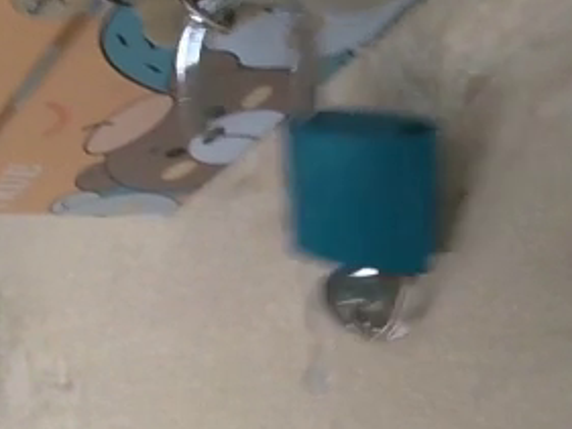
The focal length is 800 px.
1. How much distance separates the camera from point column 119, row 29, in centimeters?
About 11.9 cm from the camera.
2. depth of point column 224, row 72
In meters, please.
That's 0.136 m.
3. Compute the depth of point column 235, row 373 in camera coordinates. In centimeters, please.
17.3 cm, roughly.
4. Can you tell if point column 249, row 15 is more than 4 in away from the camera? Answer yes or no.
yes
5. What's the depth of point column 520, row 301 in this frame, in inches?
Somewhere near 4.9 in.
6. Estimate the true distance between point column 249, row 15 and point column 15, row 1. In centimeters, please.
Roughly 3.5 cm.
